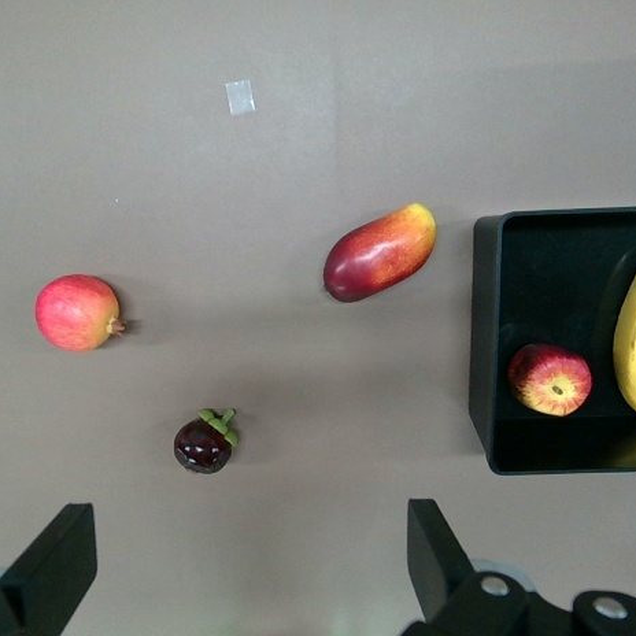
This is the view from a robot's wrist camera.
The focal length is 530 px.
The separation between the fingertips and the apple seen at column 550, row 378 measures 43 cm.
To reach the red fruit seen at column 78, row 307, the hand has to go left.
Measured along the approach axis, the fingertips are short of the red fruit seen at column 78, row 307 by 34 cm.
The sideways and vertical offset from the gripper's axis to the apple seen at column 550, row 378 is 26 cm to the right and 3 cm down.
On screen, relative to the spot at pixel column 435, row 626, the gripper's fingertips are higher.
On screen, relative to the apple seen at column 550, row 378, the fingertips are lower.
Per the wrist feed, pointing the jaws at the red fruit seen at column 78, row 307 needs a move up.
